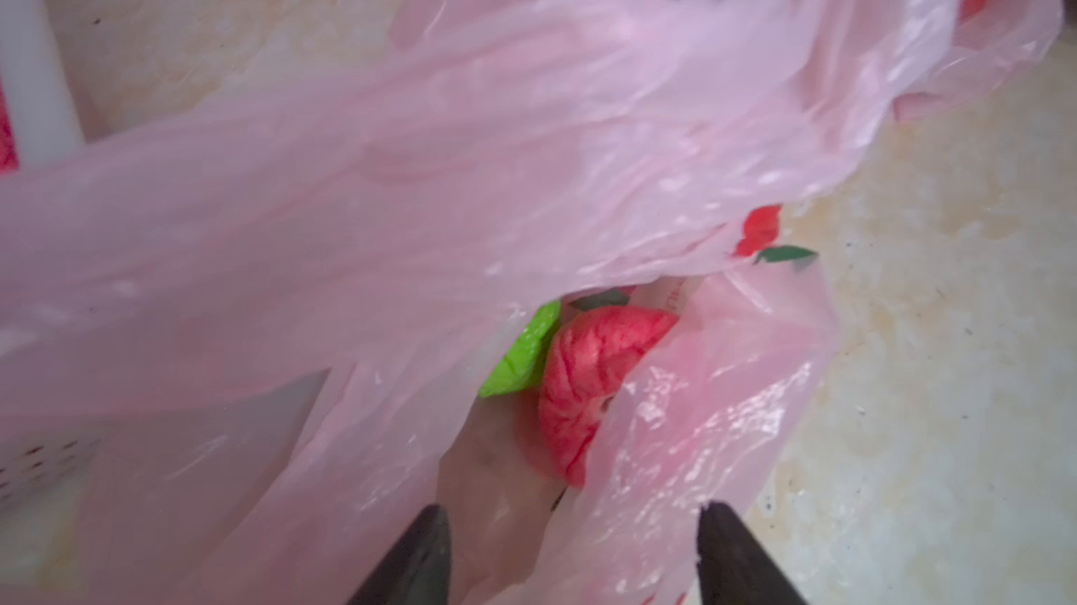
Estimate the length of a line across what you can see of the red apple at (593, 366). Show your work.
Real span ~ 5.7 cm
Edges: (548, 446), (629, 306)
Apparent span = sqrt((629 - 548)**2 + (446 - 306)**2) = 162 px
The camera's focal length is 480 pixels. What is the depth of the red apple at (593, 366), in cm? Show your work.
Depth = focal length * real span / apparent span = 480 * 5.7 / 162 = 16.9 cm
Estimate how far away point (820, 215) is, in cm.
26.6
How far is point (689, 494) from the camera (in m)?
0.148
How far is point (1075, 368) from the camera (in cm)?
23.6
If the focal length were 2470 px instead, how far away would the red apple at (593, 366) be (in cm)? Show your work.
Depth = focal length * real span / apparent span = 2470 * 5.7 / 162 = 86.9 cm
